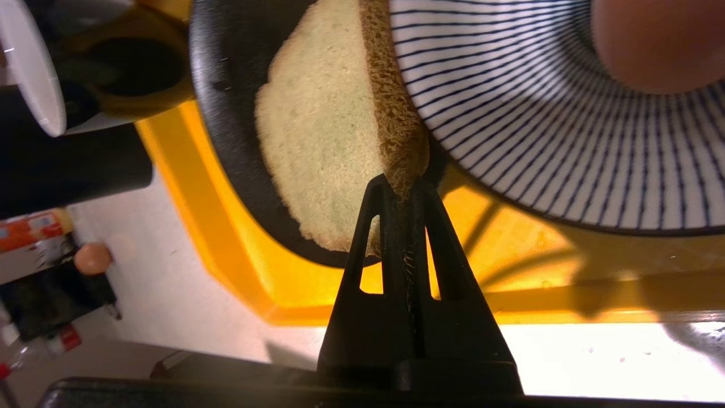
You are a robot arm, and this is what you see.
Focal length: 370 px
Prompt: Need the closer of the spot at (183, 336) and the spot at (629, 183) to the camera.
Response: the spot at (629, 183)

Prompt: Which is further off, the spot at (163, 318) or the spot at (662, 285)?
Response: the spot at (163, 318)

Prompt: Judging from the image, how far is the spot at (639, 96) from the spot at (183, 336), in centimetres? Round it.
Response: about 65 cm

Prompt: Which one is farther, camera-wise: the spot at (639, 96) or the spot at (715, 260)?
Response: the spot at (715, 260)

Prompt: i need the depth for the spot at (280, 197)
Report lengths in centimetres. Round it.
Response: about 26 cm

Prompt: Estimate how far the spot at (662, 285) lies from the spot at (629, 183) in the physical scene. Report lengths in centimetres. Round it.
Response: about 7 cm

